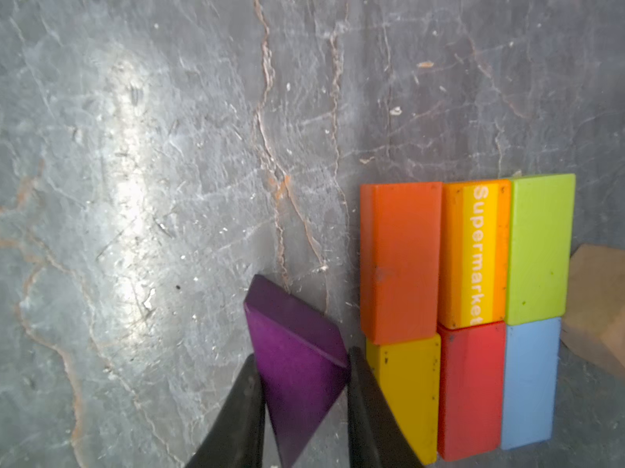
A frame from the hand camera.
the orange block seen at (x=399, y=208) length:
5.9 centimeters.
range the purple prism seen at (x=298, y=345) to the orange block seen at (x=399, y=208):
5.9 centimeters.
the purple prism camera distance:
8.4 centimeters.
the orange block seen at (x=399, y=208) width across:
3.1 centimeters.
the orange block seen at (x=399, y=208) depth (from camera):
9.9 centimeters.
